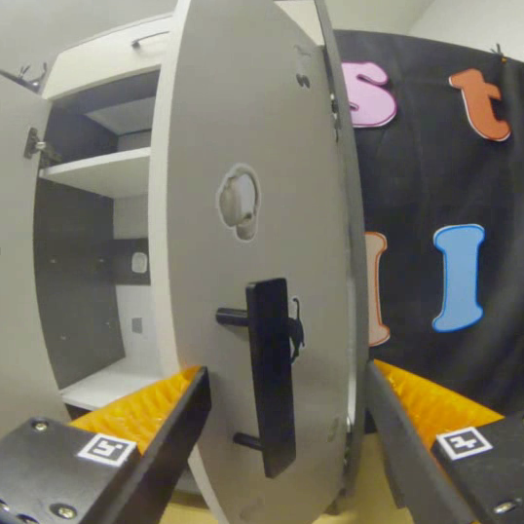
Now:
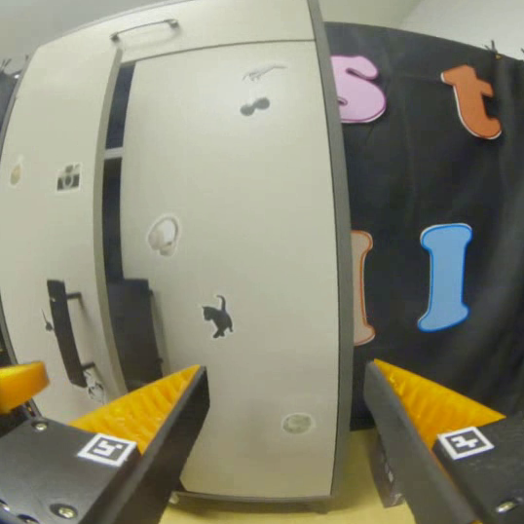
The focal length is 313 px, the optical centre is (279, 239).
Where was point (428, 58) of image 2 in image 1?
[435, 63]
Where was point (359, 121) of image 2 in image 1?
[371, 125]
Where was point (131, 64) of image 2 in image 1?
[154, 71]
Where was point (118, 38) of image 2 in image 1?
[138, 45]
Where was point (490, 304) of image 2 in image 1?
[504, 304]
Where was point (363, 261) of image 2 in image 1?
[378, 262]
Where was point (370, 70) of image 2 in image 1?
[380, 76]
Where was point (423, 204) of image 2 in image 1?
[435, 205]
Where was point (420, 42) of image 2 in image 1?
[427, 47]
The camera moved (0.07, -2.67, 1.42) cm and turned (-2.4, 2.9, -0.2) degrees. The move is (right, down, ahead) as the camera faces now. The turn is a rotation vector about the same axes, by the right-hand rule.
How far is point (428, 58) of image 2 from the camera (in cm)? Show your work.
In image 1: (435, 63)
Lens distortion: too large to triangulate
Depth ≈ 69.2 cm
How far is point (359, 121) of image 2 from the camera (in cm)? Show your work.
In image 1: (371, 125)
Lens distortion: too large to triangulate
Depth ≈ 70.0 cm
